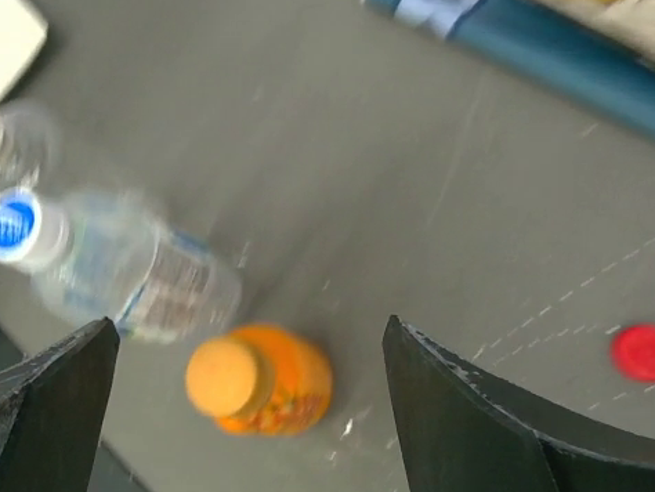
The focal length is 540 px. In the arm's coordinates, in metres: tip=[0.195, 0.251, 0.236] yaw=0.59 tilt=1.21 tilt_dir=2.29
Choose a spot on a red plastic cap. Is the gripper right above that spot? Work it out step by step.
Red plastic cap: pixel (647, 351)
Where the gripper would land: (363, 389)
Offset right in the picture: about 0.162 m
Offset up in the picture: about 0.017 m
Picture right, in the arm's axes = (cos(yaw), sin(yaw)) = (cos(0.59), sin(0.59)) = (0.831, 0.556)
Picture up, in the arm's axes = (-sin(yaw), cos(yaw)) = (-0.556, 0.831)
Move = offset right * picture right + offset up * picture up = 0.162 * (0.831, 0.556) + 0.017 * (-0.556, 0.831) = (0.125, 0.104) m
Goal = tip + move = (0.195, 0.251) + (0.125, 0.104) = (0.320, 0.355) m
Distance to move = sqrt(0.125^2 + 0.104^2) = 0.163 m
Lined up (within 0.02 m)? 0.163 >= 0.02, so no
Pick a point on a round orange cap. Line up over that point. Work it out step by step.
Round orange cap: pixel (224, 377)
Where the gripper would land: (363, 389)
Offset right in the picture: about -0.051 m
Offset up in the picture: about -0.002 m
Picture right, in the arm's axes = (cos(yaw), sin(yaw)) = (cos(0.59), sin(0.59)) = (0.831, 0.556)
Picture up, in the arm's axes = (-sin(yaw), cos(yaw)) = (-0.556, 0.831)
Move = offset right * picture right + offset up * picture up = -0.051 * (0.831, 0.556) + (-0.002) * (-0.556, 0.831) = (-0.041, -0.030) m
Goal = tip + move = (0.195, 0.251) + (-0.041, -0.030) = (0.154, 0.221) m
Distance to move = sqrt((-0.041)^2 + (-0.030)^2) = 0.051 m
Lined up already (within 0.02 m)? 0.051 >= 0.02, so no
